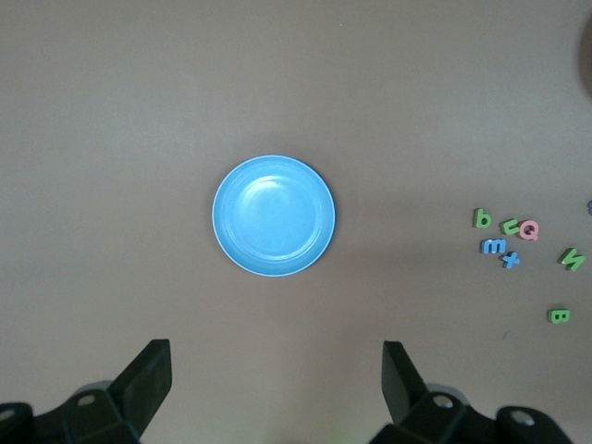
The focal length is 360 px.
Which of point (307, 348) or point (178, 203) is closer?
point (178, 203)

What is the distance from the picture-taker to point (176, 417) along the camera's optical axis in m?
0.681

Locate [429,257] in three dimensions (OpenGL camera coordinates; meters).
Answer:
(0.226, -0.055, -0.618)

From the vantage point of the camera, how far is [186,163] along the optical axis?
23.45 inches

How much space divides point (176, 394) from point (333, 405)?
297 mm

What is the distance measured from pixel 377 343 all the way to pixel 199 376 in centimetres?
33.5

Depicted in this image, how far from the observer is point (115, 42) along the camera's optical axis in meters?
0.564

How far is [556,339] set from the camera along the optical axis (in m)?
0.642

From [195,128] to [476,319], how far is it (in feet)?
1.935

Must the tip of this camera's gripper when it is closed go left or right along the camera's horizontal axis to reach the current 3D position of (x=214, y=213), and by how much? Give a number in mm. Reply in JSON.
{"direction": "left", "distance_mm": 127}

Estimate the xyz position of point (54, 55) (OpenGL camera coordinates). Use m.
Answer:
(-0.392, 0.272, -0.569)

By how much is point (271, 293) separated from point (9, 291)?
18.52 inches

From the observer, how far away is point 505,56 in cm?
56.1

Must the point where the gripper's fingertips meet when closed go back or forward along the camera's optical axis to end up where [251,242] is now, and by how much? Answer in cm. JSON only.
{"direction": "forward", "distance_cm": 44.7}

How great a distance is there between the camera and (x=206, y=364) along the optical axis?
66.0 cm

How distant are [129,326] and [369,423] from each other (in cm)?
48.2

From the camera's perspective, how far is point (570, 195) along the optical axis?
23.56 inches

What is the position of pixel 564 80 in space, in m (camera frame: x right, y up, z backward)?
(0.423, 0.231, -0.567)

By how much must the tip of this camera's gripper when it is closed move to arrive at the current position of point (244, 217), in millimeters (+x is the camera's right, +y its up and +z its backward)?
(-81, 76, -440)

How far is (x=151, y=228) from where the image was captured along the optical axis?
0.615 m

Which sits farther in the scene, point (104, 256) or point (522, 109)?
point (104, 256)

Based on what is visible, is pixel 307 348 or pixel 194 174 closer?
pixel 194 174

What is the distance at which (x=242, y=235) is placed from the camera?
1.998 ft

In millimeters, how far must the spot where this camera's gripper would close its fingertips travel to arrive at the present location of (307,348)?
512

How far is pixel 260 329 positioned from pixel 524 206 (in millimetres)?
503
